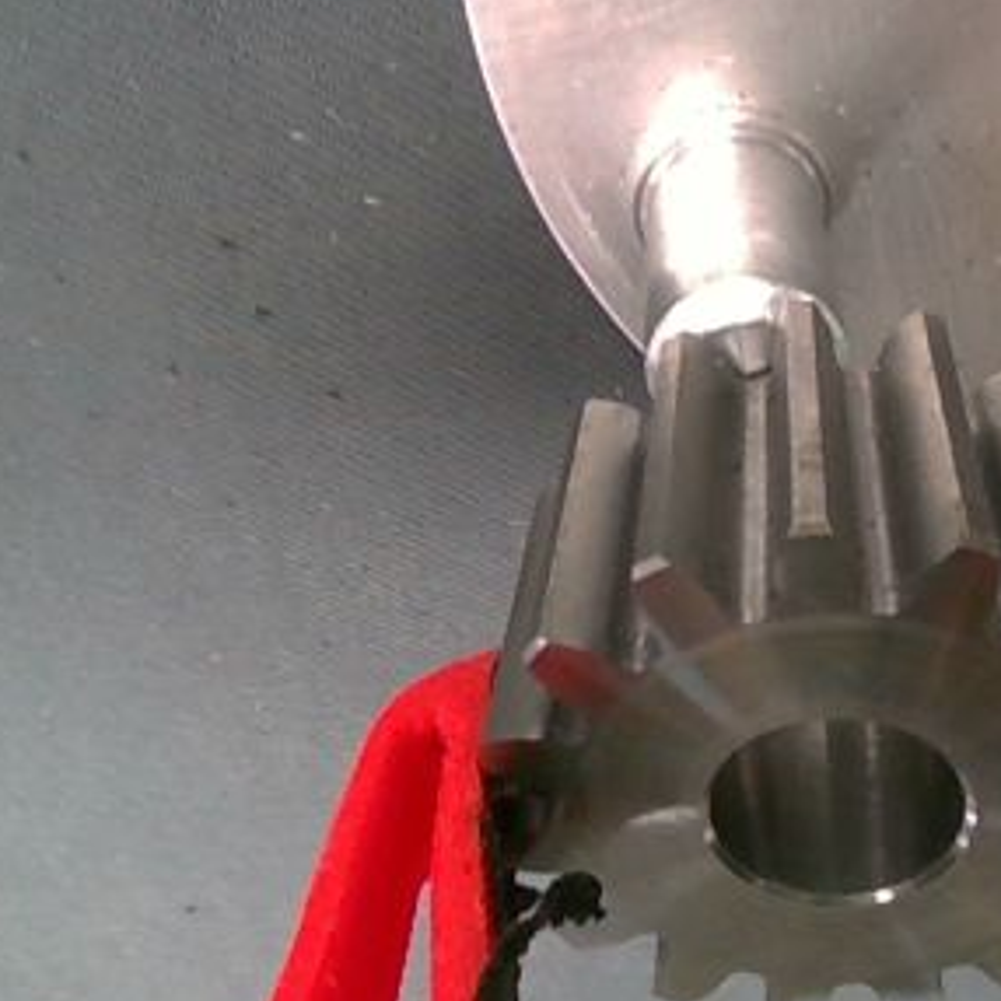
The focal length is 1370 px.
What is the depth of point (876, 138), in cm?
11.8
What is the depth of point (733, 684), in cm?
7.5
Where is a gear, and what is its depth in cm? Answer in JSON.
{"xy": [845, 701], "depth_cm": 7.4}
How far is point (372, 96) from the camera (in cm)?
11.8
